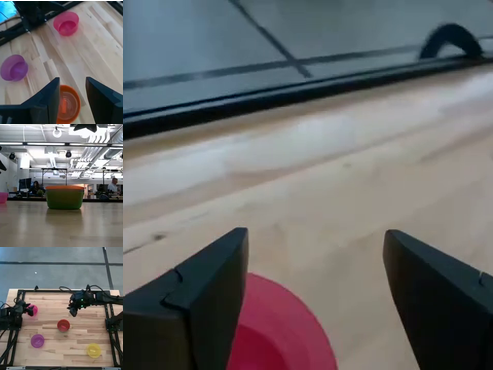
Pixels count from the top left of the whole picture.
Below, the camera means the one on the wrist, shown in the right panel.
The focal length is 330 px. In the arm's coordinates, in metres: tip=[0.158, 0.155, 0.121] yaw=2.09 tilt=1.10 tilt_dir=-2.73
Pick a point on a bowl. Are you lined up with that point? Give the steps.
Bowl: at (274, 329)
Spot straight below the gripper: (262, 364)
Offset right in the picture ≈ 0.006 m
Offset up in the picture ≈ 0.022 m
Picture right, in the arm's axes = (cos(yaw), sin(yaw)) = (cos(2.09), sin(2.09)) = (-0.496, 0.868)
Picture up, in the arm's axes = (-sin(yaw), cos(yaw)) = (-0.868, -0.496)
Move = offset right × picture right + offset up × picture up = 0.006 × (-0.496, 0.868) + 0.022 × (-0.868, -0.496) = (-0.022, -0.006) m
Target = tip + move = (0.158, 0.155) + (-0.022, -0.006) = (0.136, 0.149) m
Distance to move = √((-0.022)² + (-0.006)²) = 0.023 m
Lined up (within 0.02 m)? 0.023 ≥ 0.02, so no
